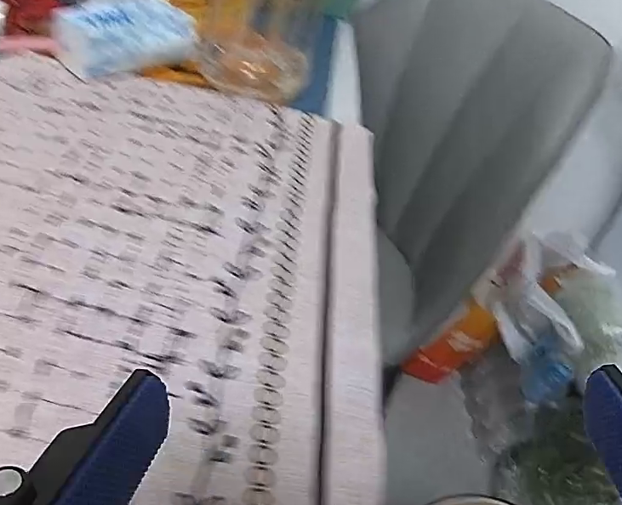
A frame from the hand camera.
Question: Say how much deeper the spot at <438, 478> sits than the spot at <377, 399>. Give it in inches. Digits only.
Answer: 30.0

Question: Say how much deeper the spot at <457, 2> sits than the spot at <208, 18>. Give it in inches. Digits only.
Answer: 11.3

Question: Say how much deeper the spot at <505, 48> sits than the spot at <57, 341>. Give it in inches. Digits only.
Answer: 18.0

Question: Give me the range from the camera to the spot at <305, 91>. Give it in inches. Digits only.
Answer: 22.4

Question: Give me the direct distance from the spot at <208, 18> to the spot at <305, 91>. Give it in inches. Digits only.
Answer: 5.5

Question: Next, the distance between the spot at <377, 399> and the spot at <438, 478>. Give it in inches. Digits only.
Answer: 35.3

